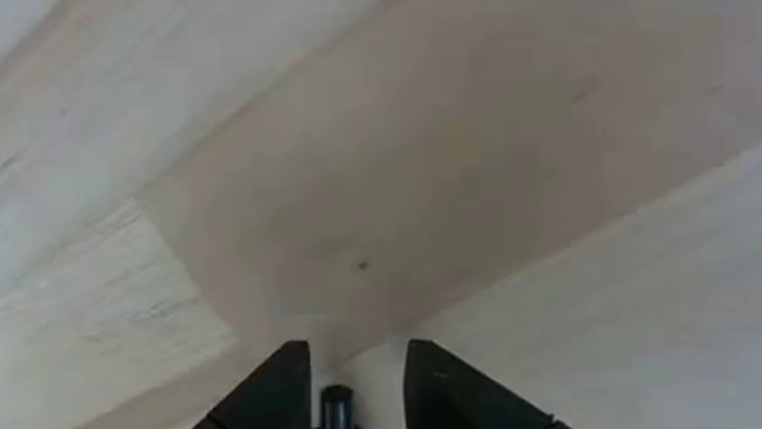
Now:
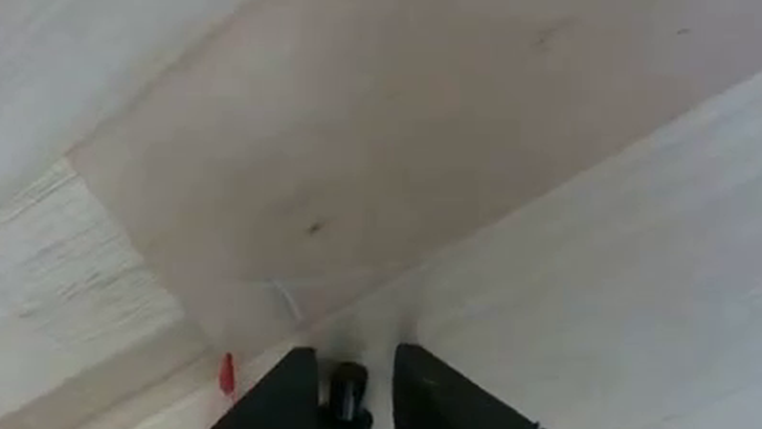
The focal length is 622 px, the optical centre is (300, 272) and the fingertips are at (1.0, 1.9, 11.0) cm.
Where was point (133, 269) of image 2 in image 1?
[190, 300]
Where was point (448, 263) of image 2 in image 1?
[485, 303]
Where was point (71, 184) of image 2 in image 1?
[138, 222]
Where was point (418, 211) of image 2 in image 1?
[452, 259]
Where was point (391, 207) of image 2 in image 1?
[427, 255]
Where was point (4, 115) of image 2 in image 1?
[82, 161]
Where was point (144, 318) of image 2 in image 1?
[200, 345]
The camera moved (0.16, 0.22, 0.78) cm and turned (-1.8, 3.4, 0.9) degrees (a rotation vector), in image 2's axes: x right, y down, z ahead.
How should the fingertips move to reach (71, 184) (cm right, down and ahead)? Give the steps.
In image 1: (138, 222)
Lens distortion: small
Corrected for the turn = (138, 222) rotated by (1.8, -3.4, -0.9) degrees = (96, 204)
Shift in x = 96 − 71 = 25 px
Pixels from centre = 96 − 300 = -204 px
Depth = (focal length × move right − pixels from centre × move ahead) ÷ shift = (622 × 0.16 − (-204) × 0.78) ÷ 25 = (99.52 − (-159.12)) ÷ 25 = 258.64 ÷ 25 = 10.3 cm
Right of the camera = (x − centre x) × depth ÷ focal length = (71 − 300) × 10.3 ÷ 622 = -3.8 cm
Down from the camera = (y − centre y) × depth ÷ focal length = (184 − 272) × 10.3 ÷ 622 = -1.5 cm
From the fingertips = (right, down, depth) − fingertips = (-3.8, -1.5, 10.3) − (1.0, 1.9, 11.0) = (-4.8, -3.4, -0.7) cm
Between the fingers? no
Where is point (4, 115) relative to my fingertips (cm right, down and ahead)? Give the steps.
In image 1: (82, 161)
Lens distortion: small
Corrected for the turn = (82, 161) rotated by (1.8, -3.4, -0.9) degrees = (36, 142)
Shift in x = 36 − 4 = 32 px
Pixels from centre = 36 − 300 = -264 px
Depth = (focal length × move right − pixels from centre × move ahead) ÷ shift = (622 × 0.16 − (-264) × 0.78) ÷ 32 = (99.52 − (-205.92)) ÷ 32 = 305.44 ÷ 32 = 9.5 cm
Right of the camera = (x − centre x) × depth ÷ focal length = (4 − 300) × 9.5 ÷ 622 = -4.5 cm
Down from the camera = (y − centre y) × depth ÷ focal length = (115 − 272) × 9.5 ÷ 622 = -2.4 cm
From the fingertips = (right, down, depth) − fingertips = (-4.5, -2.4, 9.5) − (1.0, 1.9, 11.0) = (-5.5, -4.3, -1.5) cm
Between the fingers? no
